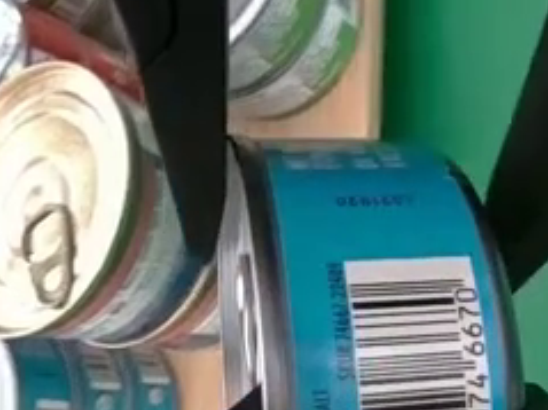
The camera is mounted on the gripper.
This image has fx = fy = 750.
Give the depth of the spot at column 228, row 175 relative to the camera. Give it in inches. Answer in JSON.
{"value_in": 4.4}

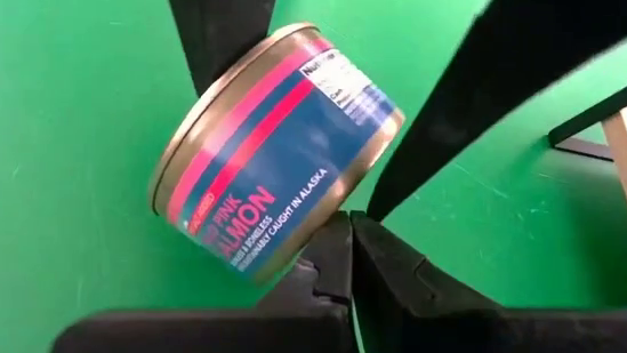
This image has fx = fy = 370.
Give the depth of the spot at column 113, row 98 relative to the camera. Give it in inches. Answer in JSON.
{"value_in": 6.9}

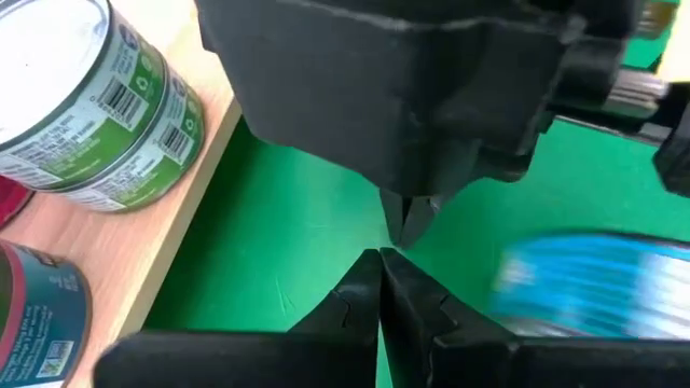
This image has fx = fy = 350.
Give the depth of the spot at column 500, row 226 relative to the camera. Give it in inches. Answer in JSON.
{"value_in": 6.9}

